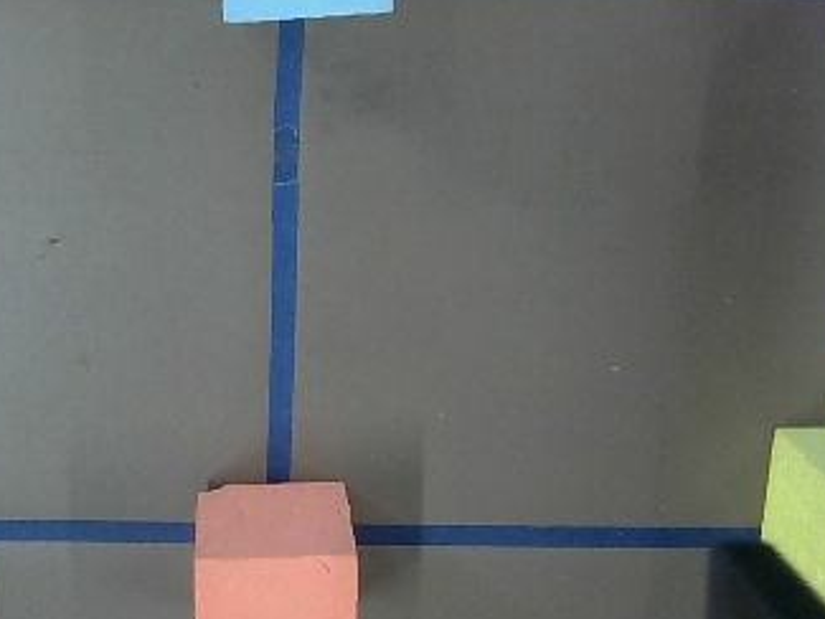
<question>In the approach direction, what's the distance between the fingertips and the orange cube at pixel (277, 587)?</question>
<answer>~0.265 meters</answer>
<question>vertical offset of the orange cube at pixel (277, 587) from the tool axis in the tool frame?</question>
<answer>down 0.135 meters</answer>
